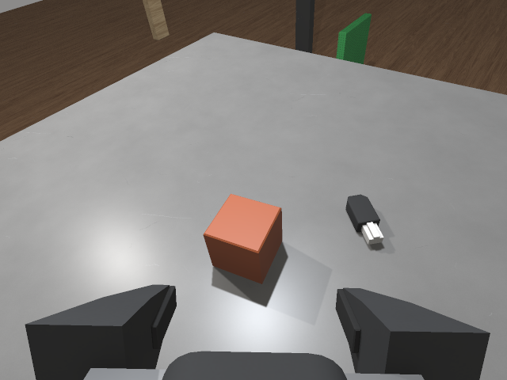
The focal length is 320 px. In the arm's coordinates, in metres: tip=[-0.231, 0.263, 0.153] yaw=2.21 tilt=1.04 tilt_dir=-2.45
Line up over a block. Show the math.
Block: pixel (245, 237)
Spot straight below the gripper: (266, 365)
Gap right in the image ≈ -0.012 m
Gap up in the image ≈ 0.068 m
Image right, in the arm's axes = (cos(yaw), sin(yaw)) = (cos(2.21), sin(2.21)) = (-0.597, 0.803)
Image up, in the arm's axes = (-sin(yaw), cos(yaw)) = (-0.803, -0.597)
Move = gap right * image right + gap up * image up = -0.012 * (-0.597, 0.803) + 0.068 * (-0.803, -0.597) = (-0.047, -0.050) m
New position = tip + move = (-0.231, 0.263) + (-0.047, -0.050) = (-0.278, 0.213) m
Length of the move = sqrt((-0.047)^2 + (-0.050)^2) = 0.069 m
Lined up already (within 0.02 m)? 0.069 >= 0.02, so no
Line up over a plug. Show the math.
Plug: pixel (364, 218)
Spot straight below the gripper: (266, 365)
Gap right in the image ≈ 0.082 m
Gap up in the image ≈ 0.106 m
Image right, in the arm's axes = (cos(yaw), sin(yaw)) = (cos(2.21), sin(2.21)) = (-0.597, 0.803)
Image up, in the arm's axes = (-sin(yaw), cos(yaw)) = (-0.803, -0.597)
Move = gap right * image right + gap up * image up = 0.082 * (-0.597, 0.803) + 0.106 * (-0.803, -0.597) = (-0.134, 0.003) m
New position = tip + move = (-0.231, 0.263) + (-0.134, 0.003) = (-0.365, 0.266) m
Length of the move = sqrt((-0.134)^2 + 0.003^2) = 0.134 m
Lined up already (within 0.02 m)? 0.134 >= 0.02, so no
